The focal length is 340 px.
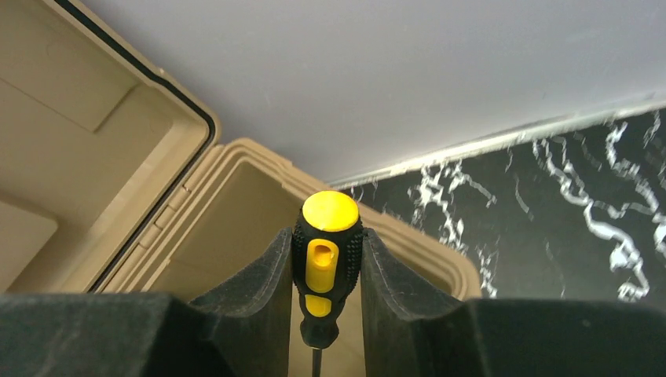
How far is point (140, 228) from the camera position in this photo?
0.281 metres

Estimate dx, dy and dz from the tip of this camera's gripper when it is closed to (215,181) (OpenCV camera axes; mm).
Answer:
(-100, -28, 143)

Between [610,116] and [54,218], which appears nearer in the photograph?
[54,218]

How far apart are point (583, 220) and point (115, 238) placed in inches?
16.88

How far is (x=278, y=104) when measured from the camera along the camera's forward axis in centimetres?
33.0

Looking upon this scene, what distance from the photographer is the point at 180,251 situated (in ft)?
0.953

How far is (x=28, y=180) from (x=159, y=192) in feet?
0.275

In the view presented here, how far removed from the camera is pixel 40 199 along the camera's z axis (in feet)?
0.816

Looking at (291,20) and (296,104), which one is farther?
(296,104)

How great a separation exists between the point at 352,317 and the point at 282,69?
0.848 ft

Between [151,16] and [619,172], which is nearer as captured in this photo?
[151,16]

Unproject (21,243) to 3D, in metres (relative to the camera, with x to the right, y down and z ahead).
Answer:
(-0.224, 0.037, 0.241)

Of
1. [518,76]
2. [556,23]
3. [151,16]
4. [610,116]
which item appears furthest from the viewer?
[610,116]

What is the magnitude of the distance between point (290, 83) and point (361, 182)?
0.173 meters

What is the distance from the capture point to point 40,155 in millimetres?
240

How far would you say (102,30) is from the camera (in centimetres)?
21.6

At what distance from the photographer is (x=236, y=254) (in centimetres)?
34.2

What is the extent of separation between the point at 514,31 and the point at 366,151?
7.56 inches

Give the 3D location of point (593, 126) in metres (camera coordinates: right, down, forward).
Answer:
(0.279, -0.071, 0.362)

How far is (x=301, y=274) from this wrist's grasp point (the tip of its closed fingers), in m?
0.024

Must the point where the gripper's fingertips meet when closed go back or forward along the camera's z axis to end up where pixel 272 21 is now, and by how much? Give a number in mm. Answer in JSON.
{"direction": "forward", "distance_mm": 103}

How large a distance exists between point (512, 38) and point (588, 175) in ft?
0.550

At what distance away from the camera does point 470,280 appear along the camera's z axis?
182 millimetres

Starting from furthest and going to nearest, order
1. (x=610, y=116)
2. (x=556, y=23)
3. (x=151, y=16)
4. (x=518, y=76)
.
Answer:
(x=610, y=116) → (x=518, y=76) → (x=556, y=23) → (x=151, y=16)

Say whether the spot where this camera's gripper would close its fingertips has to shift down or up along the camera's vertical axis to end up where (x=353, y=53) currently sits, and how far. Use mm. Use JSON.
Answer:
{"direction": "up", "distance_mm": 135}

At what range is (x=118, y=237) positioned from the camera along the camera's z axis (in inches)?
11.11

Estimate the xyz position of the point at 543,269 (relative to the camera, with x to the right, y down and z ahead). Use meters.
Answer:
(0.201, 0.074, 0.324)
